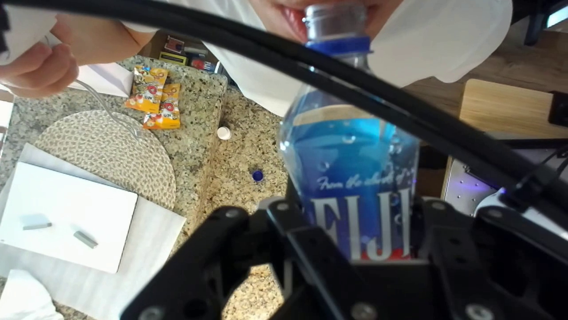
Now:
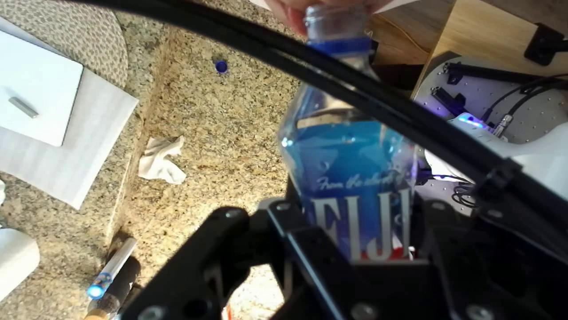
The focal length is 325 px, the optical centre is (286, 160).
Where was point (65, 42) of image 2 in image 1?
[123, 176]
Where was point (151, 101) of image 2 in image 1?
[197, 217]
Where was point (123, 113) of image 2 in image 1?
[172, 232]
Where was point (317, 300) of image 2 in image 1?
on the gripper
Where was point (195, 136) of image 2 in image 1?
hidden
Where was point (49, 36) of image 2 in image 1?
[110, 173]
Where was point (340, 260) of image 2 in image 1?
on the gripper
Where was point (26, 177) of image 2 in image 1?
[83, 308]
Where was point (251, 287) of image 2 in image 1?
out of view
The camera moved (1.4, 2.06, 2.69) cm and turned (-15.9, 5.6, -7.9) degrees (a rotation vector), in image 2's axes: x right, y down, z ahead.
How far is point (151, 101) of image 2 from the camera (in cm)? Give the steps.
Same point in image 1: (197, 217)
Lens distortion: small
Corrected for the turn = (197, 217) rotated by (15.9, -5.6, 7.9) degrees = (161, 111)
Parallax in x = 161 − 151 = 10 px
Pixels from centre = 161 − 286 = -125 px
Depth = (focal length × move right − pixels from centre × move ahead) / parallax = (325 × 1.4 − (-125) × 2.69) / 10 = (455 − (-336.25)) / 10 = 791.25 / 10 = 79.1 cm
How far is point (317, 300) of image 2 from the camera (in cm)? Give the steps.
Same point in image 1: it moves with the camera, so can't triangulate
Depth by eye ≈ 8.0 cm
